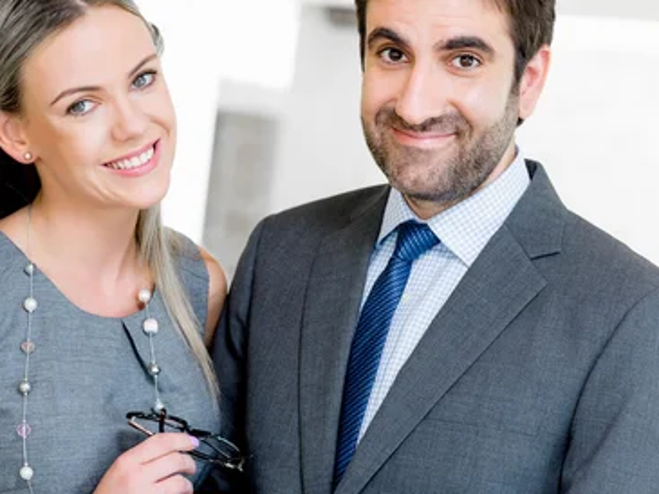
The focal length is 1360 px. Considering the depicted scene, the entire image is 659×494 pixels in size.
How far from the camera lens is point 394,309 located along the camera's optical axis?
5.87ft

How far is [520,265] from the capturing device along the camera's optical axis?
1.71 meters

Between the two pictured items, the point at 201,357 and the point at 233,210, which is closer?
the point at 201,357

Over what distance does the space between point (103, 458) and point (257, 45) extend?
101 inches

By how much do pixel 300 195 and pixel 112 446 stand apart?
94.4 inches

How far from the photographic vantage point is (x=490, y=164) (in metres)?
1.79

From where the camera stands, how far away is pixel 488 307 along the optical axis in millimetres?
1695

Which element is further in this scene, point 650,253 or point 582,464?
point 650,253

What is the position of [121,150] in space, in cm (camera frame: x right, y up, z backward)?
(-27, 13, -178)

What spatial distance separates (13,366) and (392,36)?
65 centimetres

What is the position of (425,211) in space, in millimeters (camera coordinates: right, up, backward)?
(126, 46, -1807)

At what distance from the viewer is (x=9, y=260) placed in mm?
1783

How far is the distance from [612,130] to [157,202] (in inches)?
84.4

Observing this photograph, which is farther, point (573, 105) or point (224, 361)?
point (573, 105)

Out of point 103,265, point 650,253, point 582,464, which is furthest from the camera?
point 650,253

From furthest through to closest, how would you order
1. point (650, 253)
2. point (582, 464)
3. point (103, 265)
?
1. point (650, 253)
2. point (103, 265)
3. point (582, 464)

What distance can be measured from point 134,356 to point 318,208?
13.9 inches

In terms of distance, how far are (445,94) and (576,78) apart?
2.11 metres

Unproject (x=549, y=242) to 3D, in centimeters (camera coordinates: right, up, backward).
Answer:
(28, 1, -173)

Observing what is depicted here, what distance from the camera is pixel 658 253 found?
3.74 metres

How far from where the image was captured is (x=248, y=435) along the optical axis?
1837 mm

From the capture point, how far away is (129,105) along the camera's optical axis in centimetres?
179

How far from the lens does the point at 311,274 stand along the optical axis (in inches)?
74.0
